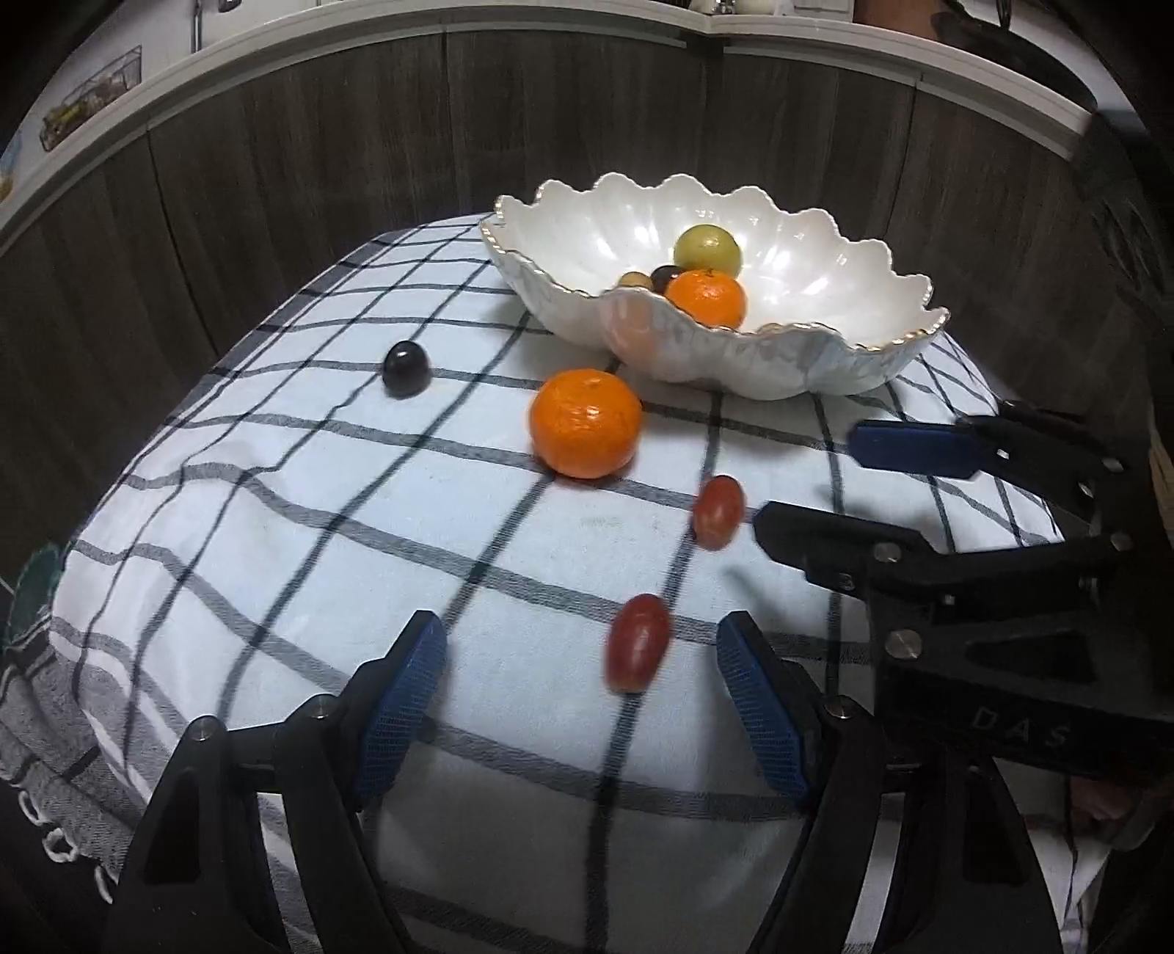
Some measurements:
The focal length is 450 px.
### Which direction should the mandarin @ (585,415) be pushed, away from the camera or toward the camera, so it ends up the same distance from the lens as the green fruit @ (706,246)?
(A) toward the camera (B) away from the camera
(B)

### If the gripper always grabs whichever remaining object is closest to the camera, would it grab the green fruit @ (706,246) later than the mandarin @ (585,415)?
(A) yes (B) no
(A)

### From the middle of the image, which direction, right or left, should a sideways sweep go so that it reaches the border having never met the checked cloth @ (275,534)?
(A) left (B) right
(B)

